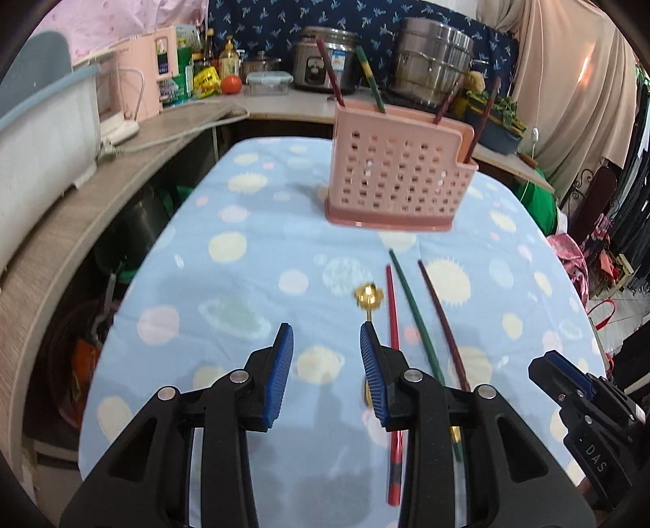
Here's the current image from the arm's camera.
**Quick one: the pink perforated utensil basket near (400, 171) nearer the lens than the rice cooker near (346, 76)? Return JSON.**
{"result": true}

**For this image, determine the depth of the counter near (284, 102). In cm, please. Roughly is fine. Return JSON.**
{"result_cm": 61}

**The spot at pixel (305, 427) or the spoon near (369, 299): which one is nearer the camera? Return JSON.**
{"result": "spot at pixel (305, 427)"}

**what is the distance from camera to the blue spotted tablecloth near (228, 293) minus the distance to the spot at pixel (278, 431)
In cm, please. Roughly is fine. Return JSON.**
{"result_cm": 8}

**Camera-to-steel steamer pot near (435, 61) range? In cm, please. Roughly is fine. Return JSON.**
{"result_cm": 53}

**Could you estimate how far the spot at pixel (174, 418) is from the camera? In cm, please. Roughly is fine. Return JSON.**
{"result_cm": 5}

